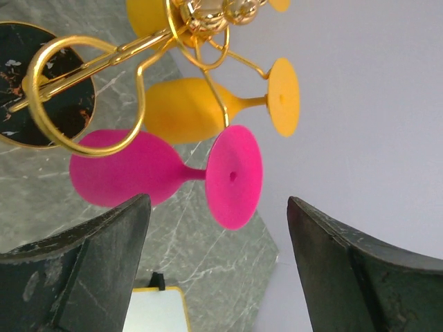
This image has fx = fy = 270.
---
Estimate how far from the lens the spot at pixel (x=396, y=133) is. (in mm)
455 mm
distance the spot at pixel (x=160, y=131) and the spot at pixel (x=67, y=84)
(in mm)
130 mm
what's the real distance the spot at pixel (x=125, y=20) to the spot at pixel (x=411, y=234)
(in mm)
737 mm
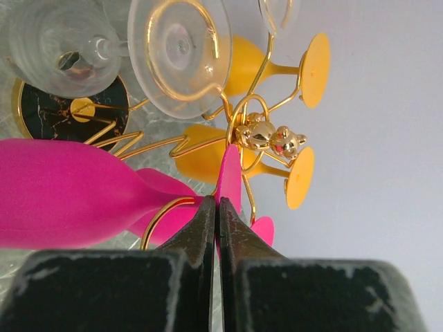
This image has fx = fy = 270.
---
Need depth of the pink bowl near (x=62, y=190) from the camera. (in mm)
163 mm
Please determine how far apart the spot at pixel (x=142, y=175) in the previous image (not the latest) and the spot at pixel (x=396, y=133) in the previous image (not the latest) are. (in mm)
432 mm
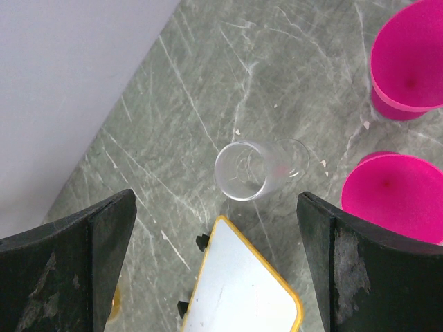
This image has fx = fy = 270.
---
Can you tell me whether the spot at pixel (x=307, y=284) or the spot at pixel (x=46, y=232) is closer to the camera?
the spot at pixel (x=46, y=232)
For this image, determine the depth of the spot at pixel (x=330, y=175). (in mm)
394 mm
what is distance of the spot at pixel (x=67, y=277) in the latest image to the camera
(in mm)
83 mm
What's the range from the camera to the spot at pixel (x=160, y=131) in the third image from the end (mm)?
327 mm
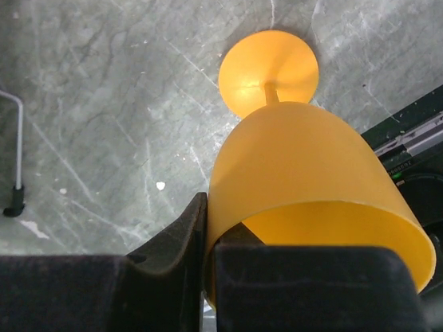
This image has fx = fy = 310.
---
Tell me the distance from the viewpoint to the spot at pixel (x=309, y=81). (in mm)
233 mm
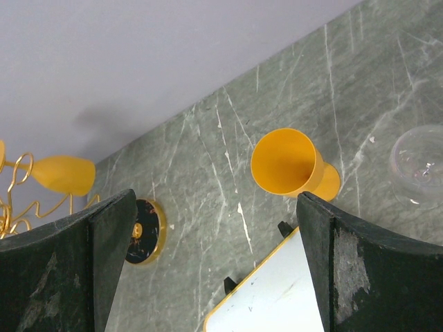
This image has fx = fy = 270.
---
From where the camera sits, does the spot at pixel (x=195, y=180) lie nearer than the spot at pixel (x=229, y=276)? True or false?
false
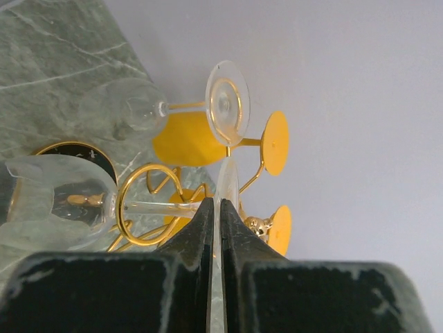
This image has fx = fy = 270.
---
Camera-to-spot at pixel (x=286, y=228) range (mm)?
358 mm
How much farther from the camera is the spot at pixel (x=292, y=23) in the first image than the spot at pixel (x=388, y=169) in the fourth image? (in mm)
121 mm
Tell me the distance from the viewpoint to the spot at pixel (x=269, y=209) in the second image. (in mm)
796 mm
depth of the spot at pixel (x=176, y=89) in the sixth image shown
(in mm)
532 mm
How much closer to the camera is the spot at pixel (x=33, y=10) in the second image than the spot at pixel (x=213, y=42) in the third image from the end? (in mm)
60 mm
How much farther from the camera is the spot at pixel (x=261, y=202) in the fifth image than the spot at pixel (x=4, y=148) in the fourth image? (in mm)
207 mm
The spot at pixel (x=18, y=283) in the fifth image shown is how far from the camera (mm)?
62 mm
